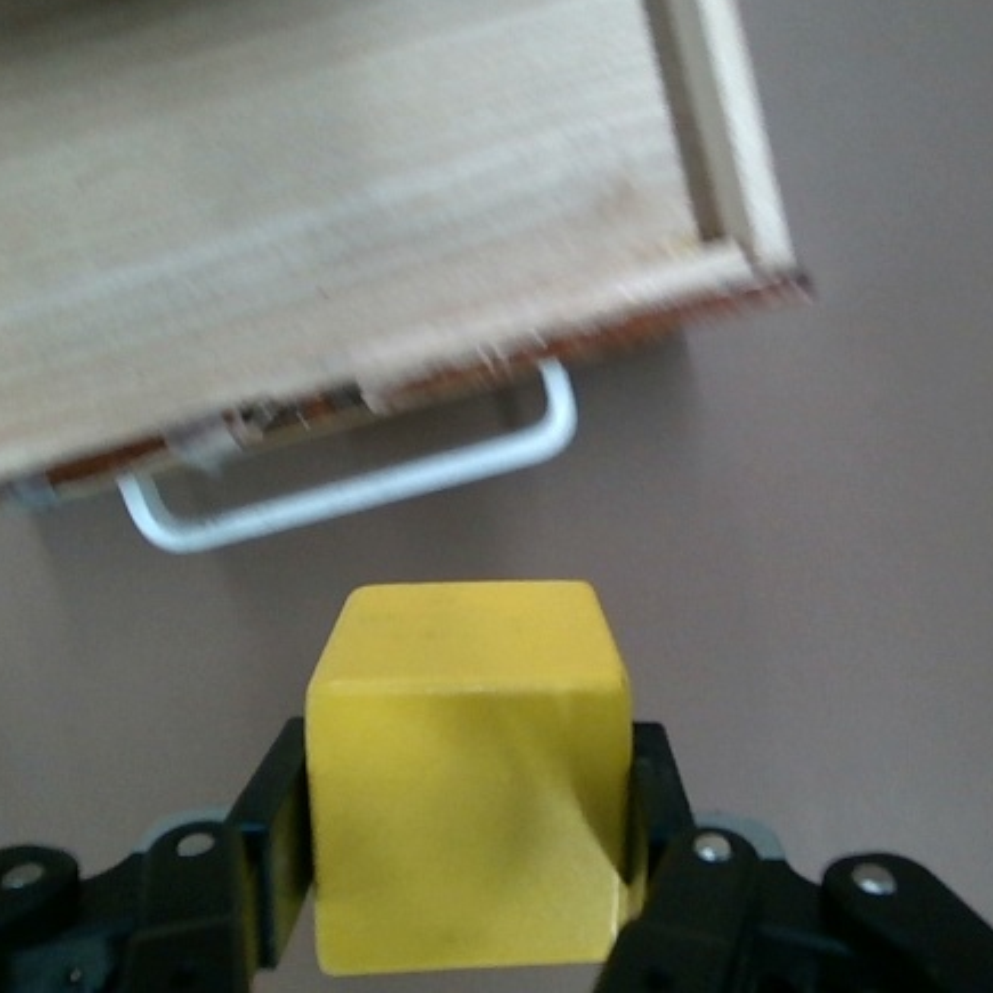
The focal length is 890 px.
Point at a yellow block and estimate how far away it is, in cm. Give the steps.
Pixel: (466, 701)
Opposite edges: (311, 783), (628, 767)
Size in pixels = sqrt((628 - 311)^2 + (783 - 767)^2) = 317 px
Actual size ≈ 4.8 cm
Distance from the camera = focal length * actual size / size in pixels = 890 * 4.8 / 317 = 13.5 cm
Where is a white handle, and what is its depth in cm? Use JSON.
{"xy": [537, 443], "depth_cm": 31.3}
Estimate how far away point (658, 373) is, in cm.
44.7
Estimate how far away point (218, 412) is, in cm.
27.8
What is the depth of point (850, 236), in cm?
43.5
